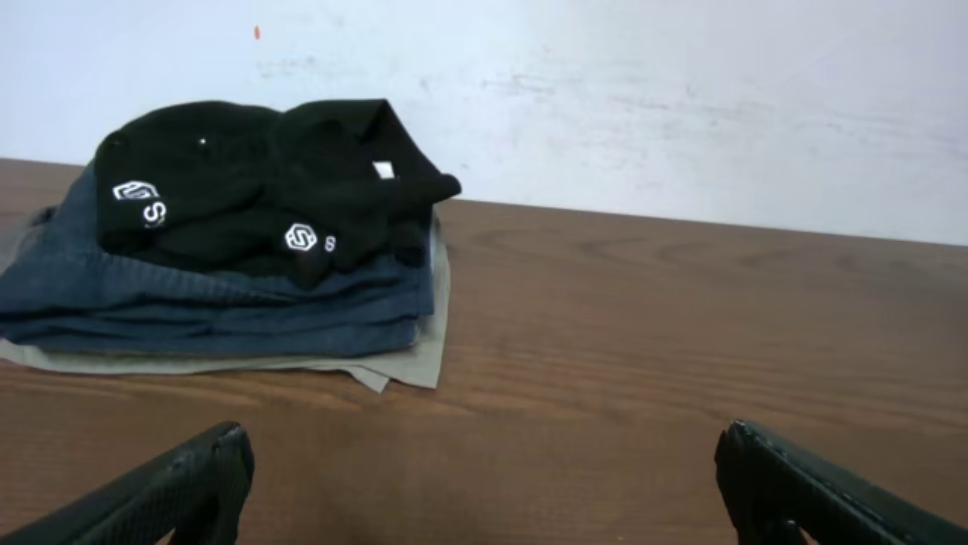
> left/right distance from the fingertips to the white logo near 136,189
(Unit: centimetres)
Left 21.0 centimetres.
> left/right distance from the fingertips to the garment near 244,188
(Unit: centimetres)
Left 15.2 centimetres.
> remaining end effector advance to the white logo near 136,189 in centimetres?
21.2 centimetres.
